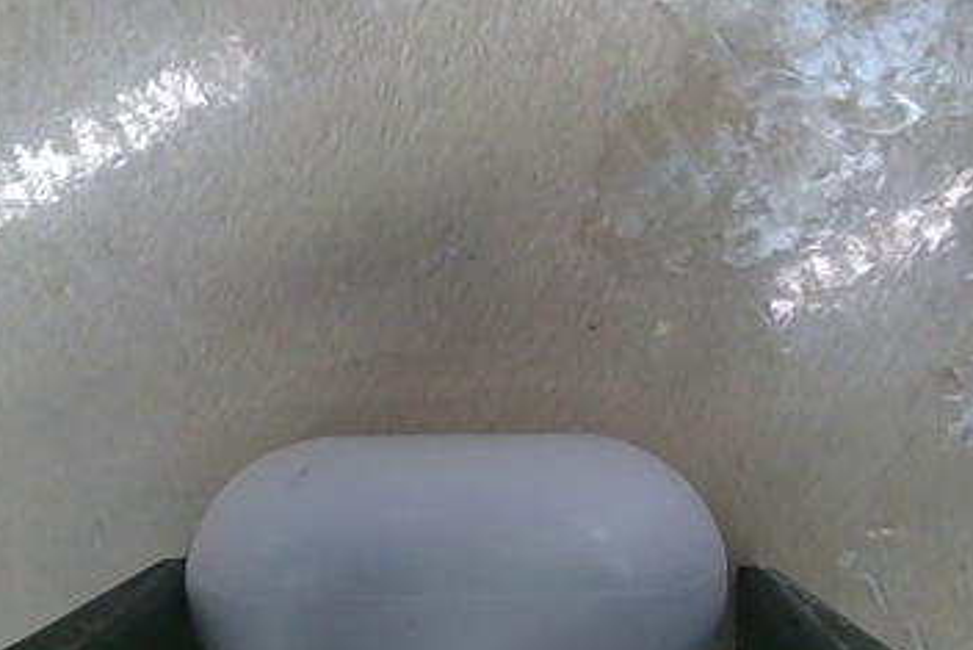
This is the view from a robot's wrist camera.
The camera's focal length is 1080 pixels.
| tool tip to the white charging case at x=404, y=585 | 2.5 cm |
